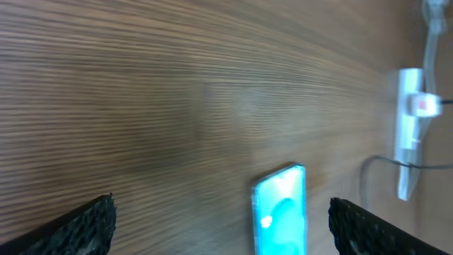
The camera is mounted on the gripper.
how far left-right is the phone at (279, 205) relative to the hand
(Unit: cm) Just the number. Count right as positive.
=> +4.6
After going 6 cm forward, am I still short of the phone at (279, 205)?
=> yep
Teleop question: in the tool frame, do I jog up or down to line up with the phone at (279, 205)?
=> down
